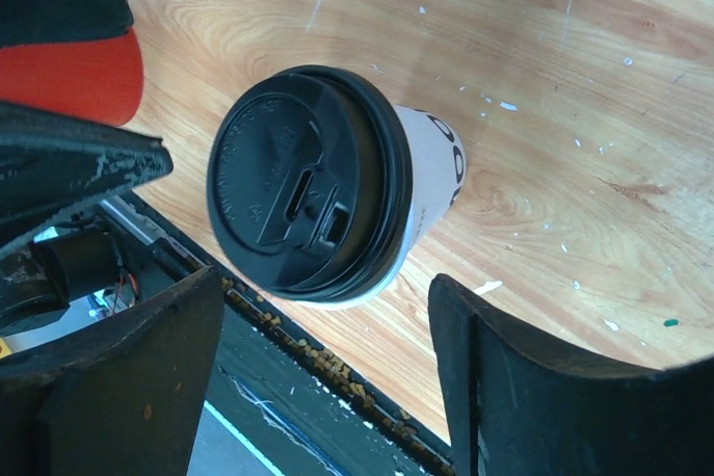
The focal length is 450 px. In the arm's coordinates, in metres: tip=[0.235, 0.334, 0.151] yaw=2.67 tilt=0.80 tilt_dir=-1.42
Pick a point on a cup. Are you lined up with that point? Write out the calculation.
Cup: pixel (322, 194)
Spot straight below the gripper: (330, 275)
Error right in the picture ≈ -0.006 m
Error up in the picture ≈ 0.026 m
Picture right, in the arm's axes = (cos(yaw), sin(yaw)) = (cos(2.67), sin(2.67)) = (-0.891, 0.454)
Picture up, in the arm's axes = (-sin(yaw), cos(yaw)) = (-0.454, -0.891)
Move = error right × picture right + error up × picture up = -0.006 × (-0.891, 0.454) + 0.026 × (-0.454, -0.891) = (-0.006, -0.026) m
Goal = tip + move = (0.235, 0.334) + (-0.006, -0.026) = (0.229, 0.308) m
Length of the move = √((-0.006)² + (-0.026)²) = 0.027 m
Lined up (within 0.02 m)? 0.027 ≥ 0.02, so no
